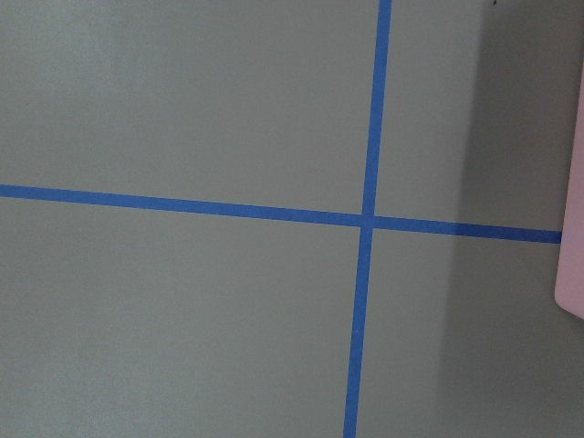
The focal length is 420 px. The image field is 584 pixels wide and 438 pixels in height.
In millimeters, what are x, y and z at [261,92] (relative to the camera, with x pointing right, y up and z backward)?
(-25, 104, -343)

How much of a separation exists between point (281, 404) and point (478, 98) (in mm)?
292

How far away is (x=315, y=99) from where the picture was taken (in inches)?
13.46

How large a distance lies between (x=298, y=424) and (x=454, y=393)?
0.13m

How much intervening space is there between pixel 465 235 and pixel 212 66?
0.805 ft

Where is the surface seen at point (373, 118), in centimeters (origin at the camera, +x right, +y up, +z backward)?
(6.5, 8.3, -34.0)

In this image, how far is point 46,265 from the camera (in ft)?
1.14

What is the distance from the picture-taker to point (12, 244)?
13.75 inches

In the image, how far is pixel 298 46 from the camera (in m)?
0.34

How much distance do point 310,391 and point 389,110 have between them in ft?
0.77

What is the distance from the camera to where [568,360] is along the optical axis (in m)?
0.33

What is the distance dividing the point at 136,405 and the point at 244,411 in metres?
0.09

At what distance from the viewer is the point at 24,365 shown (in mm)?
348

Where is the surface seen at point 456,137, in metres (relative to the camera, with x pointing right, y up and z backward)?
(0.131, 0.067, -0.338)

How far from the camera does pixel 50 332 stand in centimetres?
34.8

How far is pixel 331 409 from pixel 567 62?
334 millimetres

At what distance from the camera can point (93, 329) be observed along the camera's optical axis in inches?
13.65

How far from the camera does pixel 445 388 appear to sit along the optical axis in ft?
1.11
